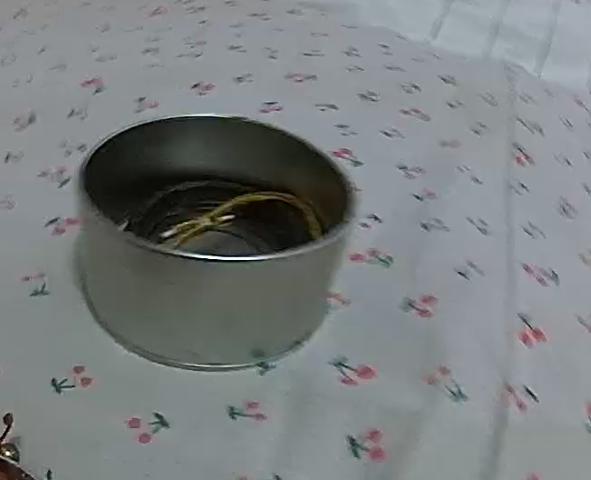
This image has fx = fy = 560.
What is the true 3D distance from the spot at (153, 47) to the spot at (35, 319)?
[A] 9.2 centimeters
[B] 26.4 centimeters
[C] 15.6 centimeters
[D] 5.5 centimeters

[B]

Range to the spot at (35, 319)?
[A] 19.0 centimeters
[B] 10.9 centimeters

[A]

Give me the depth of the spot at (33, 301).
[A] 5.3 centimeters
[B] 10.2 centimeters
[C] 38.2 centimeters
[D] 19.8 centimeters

[D]

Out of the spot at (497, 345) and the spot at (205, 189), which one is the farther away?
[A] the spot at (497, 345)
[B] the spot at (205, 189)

[B]

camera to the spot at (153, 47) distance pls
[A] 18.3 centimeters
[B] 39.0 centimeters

[B]

